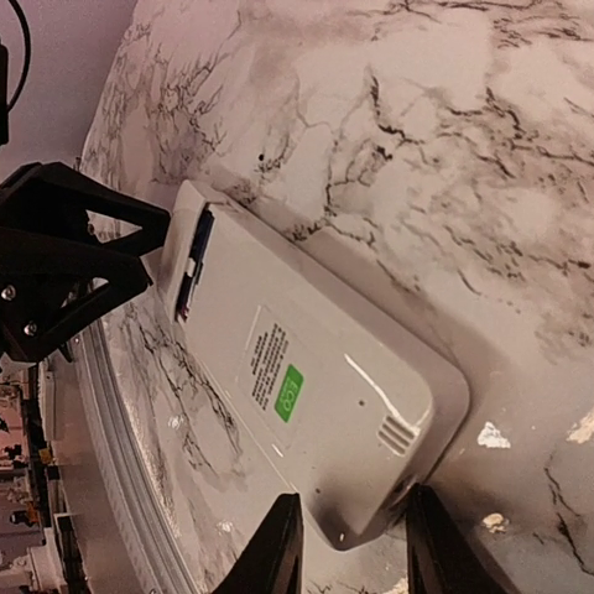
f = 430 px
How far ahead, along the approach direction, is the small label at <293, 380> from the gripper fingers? 0.023m.
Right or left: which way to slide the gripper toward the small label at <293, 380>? Left.
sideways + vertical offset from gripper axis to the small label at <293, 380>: Left 0.015m and up 0.022m.
